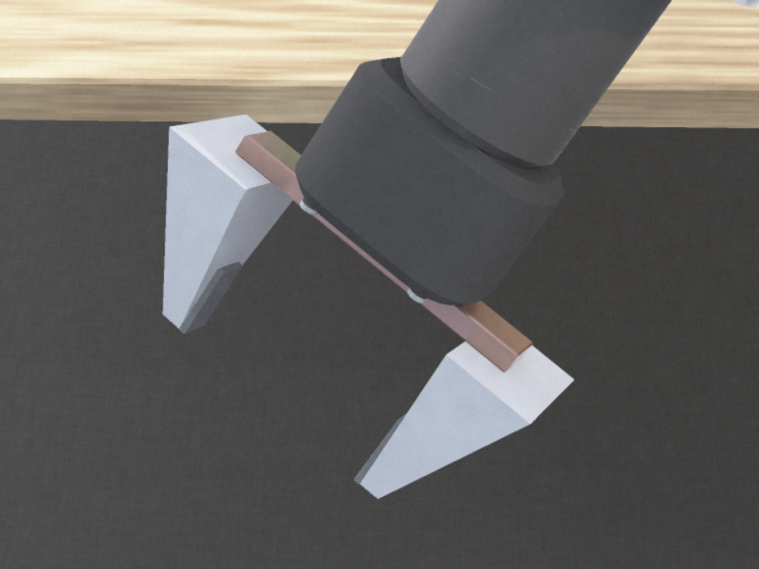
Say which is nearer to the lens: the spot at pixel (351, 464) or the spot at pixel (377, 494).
The spot at pixel (377, 494), it seems.
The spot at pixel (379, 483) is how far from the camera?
35.3cm from the camera.
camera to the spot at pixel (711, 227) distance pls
About 140.1cm from the camera.
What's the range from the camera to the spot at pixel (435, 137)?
It's 31.5cm away.
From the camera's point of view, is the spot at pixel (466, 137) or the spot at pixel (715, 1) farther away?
That would be the spot at pixel (715, 1).
